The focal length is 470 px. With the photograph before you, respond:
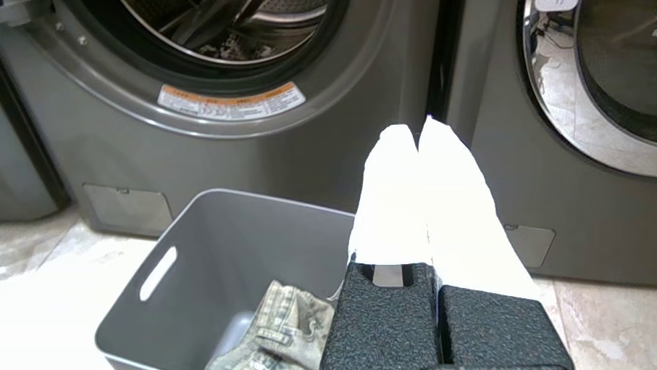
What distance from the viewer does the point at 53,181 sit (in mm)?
1023

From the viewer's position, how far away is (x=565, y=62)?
1.951 feet

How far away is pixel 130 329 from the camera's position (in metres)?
0.587

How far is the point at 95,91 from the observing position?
77.9cm

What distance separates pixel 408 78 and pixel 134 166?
1.692 feet

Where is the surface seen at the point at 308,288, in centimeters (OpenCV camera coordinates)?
(-3.0, 16.6, 77.6)

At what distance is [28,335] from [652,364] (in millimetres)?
1086

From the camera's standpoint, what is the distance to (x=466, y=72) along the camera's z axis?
671 millimetres

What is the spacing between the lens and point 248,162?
83.5cm

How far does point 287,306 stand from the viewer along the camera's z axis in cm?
73.1

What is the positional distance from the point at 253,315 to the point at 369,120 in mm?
412

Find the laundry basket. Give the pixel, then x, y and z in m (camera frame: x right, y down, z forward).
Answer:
[230,237], at (-0.149, 0.079, 0.742)

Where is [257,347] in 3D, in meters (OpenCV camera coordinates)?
(-0.112, 0.259, 0.776)

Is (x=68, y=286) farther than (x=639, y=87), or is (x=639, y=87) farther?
(x=68, y=286)

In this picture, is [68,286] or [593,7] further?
[68,286]

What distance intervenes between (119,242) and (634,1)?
1010mm

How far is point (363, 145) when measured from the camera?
30.90 inches
